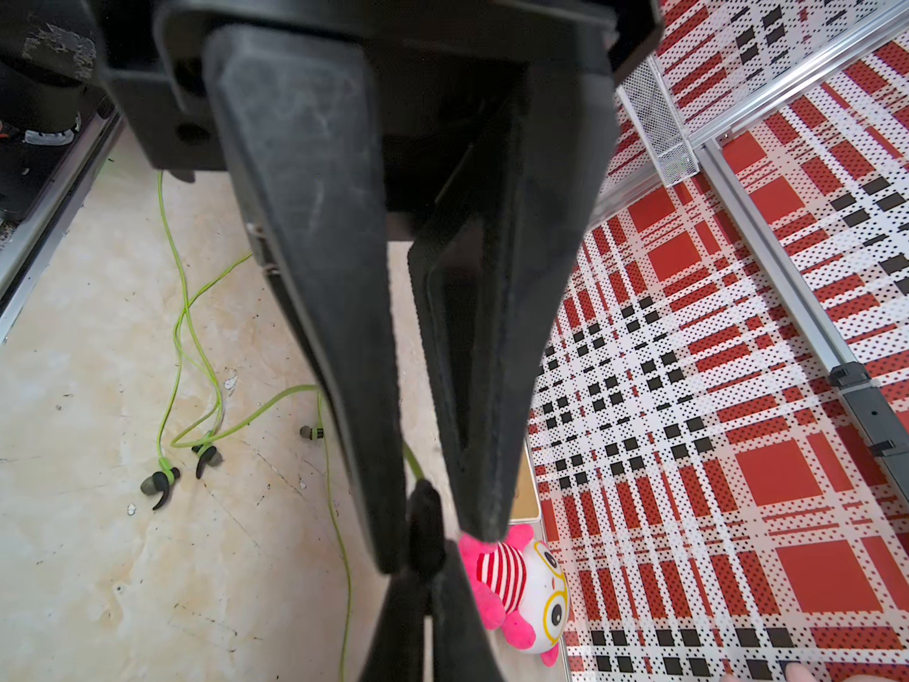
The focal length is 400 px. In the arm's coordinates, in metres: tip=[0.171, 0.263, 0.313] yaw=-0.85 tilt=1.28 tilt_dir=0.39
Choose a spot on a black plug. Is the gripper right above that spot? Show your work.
Black plug: pixel (424, 517)
Spot straight below the gripper: (83, 646)
Gap right in the picture: about -0.010 m, after correcting for the viewing angle (in raw pixels, the point is right of the landing spot)
Gap up in the picture: about 0.010 m
Picture right, in the arm's axes = (cos(yaw), sin(yaw)) = (cos(-0.85), sin(-0.85)) = (0.660, -0.751)
Picture up, in the arm's axes = (-sin(yaw), cos(yaw)) = (0.751, 0.660)
Move = gap right * picture right + gap up * picture up = -0.010 * (0.660, -0.751) + 0.010 * (0.751, 0.660) = (0.001, 0.014) m
Target = tip + move = (0.171, 0.263) + (0.001, 0.014) = (0.172, 0.277) m
Length of the move = sqrt(0.001^2 + 0.014^2) = 0.014 m
Lined up (within 0.02 m)? 0.014 < 0.02, so yes
